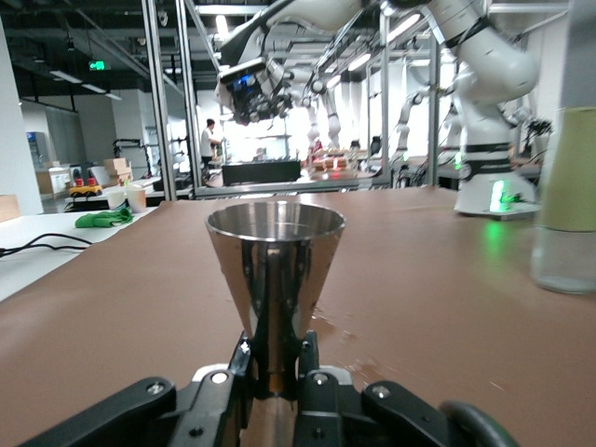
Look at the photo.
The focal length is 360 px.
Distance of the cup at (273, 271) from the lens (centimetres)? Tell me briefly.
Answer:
I'd say 10.6 centimeters.
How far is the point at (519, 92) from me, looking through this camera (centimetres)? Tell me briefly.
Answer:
78.0 centimeters.
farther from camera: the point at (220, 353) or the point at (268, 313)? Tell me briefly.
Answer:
The more distant is the point at (220, 353).
